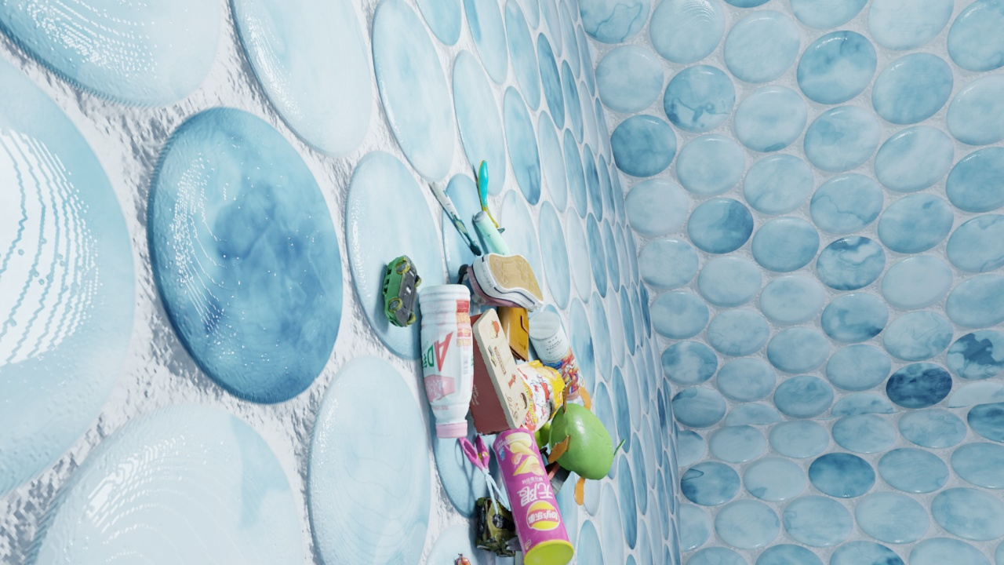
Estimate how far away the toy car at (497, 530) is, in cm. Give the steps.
Edge pixels: (497, 500), (497, 555)
Physical size across the line of sight ≈ 8.2 cm
Size in the image = 555 - 500 = 55 px
Focal length ≈ 720 px
Depth = focal length * physical size / size in the image = 720 * 8.2 / 55 = 107.3 cm
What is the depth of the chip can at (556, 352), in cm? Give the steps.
Edge pixels: (538, 311), (575, 403)
Physical size across the line of sight ≈ 20.2 cm
Size in the image = sqrt((575 - 538)^2 + (403 - 311)^2) = 99 px
Depth = focal length * physical size / size in the image = 720 * 20.2 / 99 = 146.9 cm
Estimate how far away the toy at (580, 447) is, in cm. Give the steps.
Edge pixels: (625, 440), (575, 497)
Physical size across the line of sight ≈ 13.8 cm
Size in the image = sqrt((625 - 575)^2 + (497 - 440)^2) = 76 px
Depth = focal length * physical size / size in the image = 720 * 13.8 / 76 = 130.7 cm
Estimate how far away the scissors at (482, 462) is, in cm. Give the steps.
Edge pixels: (464, 437), (508, 511)
Physical size across the line of sight ≈ 12.2 cm
Size in the image = sqrt((508 - 464)^2 + (511 - 437)^2) = 86 px
Depth = focal length * physical size / size in the image = 720 * 12.2 / 86 = 102.1 cm
